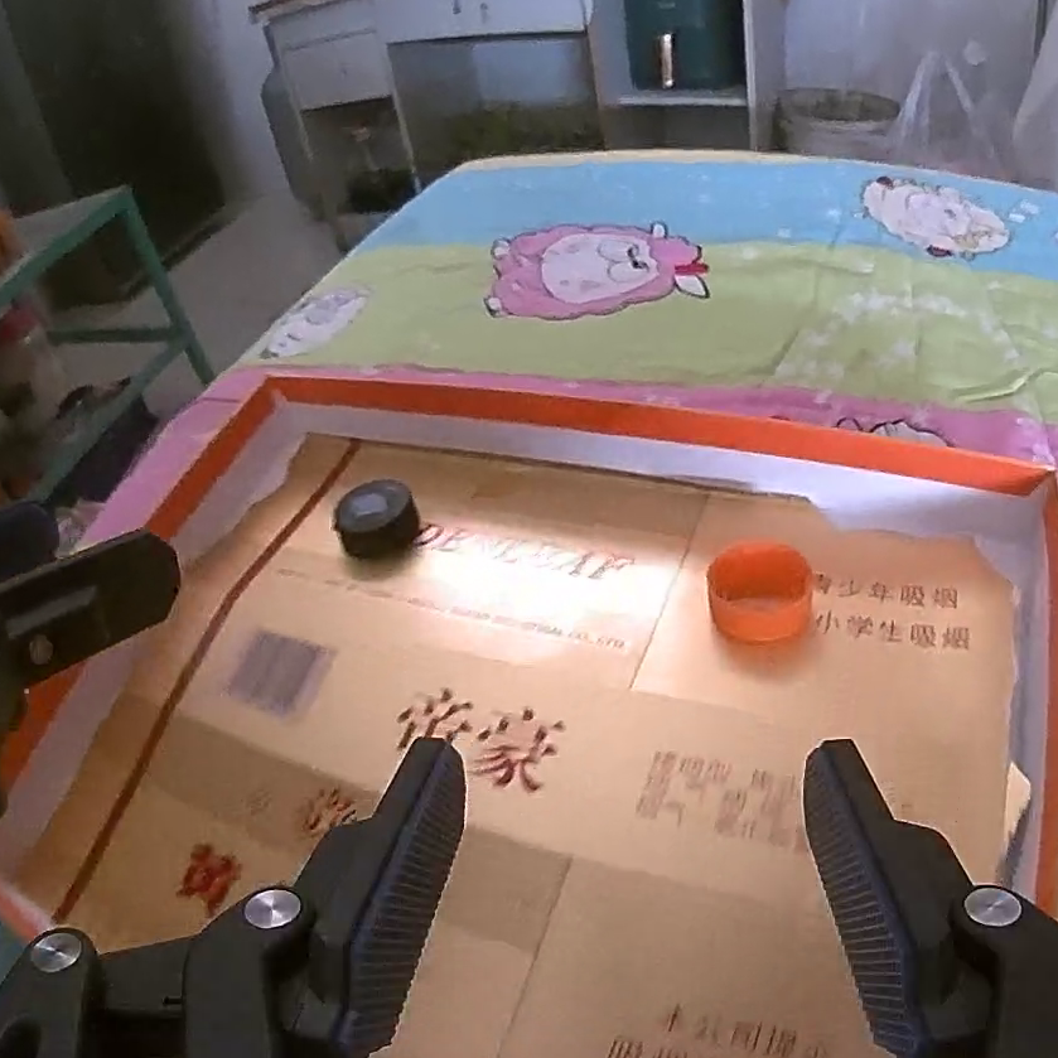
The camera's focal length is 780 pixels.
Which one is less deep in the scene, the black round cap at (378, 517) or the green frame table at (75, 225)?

The black round cap

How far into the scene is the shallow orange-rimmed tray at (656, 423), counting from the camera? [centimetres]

About 25.3 cm

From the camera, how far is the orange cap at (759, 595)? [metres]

About 0.223 m

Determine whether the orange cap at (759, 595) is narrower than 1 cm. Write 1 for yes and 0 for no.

0

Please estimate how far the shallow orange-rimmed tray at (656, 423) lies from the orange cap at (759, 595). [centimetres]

About 6.9 cm

